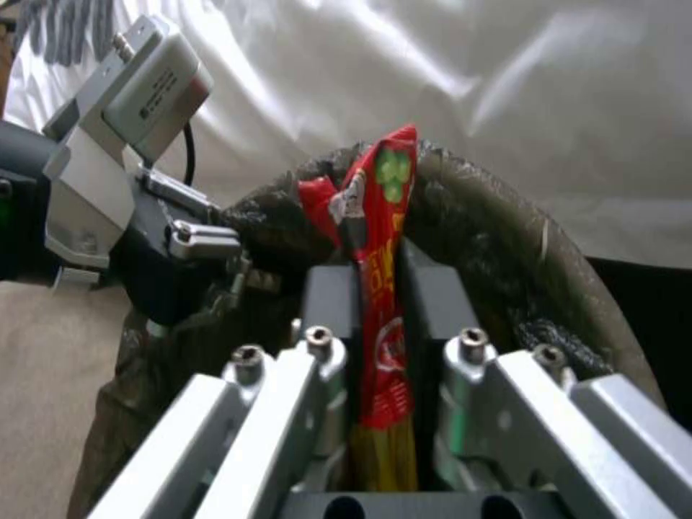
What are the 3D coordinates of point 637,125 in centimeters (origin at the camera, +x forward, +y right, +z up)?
(15.6, 12.9, 4.4)

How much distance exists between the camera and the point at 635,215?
0.172 metres

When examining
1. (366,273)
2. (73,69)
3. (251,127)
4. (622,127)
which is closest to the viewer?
(366,273)

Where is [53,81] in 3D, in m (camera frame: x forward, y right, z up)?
(0.623, -0.522, 0.236)

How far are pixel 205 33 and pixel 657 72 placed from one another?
1.124 feet

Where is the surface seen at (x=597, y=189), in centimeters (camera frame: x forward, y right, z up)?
(17.3, 12.3, 2.6)

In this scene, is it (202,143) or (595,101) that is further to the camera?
(202,143)

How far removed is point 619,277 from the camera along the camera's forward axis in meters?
0.194

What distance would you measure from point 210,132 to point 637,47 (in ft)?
1.096

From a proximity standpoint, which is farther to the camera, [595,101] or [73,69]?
[73,69]

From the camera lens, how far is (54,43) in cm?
62.3

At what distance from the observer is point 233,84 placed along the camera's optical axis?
1.045ft

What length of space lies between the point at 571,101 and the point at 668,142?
4.0 cm

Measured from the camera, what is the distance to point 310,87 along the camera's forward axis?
0.285 m

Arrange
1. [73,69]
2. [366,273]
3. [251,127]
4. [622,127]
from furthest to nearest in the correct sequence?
1. [73,69]
2. [251,127]
3. [622,127]
4. [366,273]

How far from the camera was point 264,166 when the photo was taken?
0.327m

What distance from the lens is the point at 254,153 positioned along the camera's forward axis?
329 mm

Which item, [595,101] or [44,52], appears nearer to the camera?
[595,101]

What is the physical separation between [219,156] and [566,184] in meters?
0.311

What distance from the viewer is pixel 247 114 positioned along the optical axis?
318mm

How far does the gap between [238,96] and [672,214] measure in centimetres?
30.8

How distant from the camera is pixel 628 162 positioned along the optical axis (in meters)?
0.161
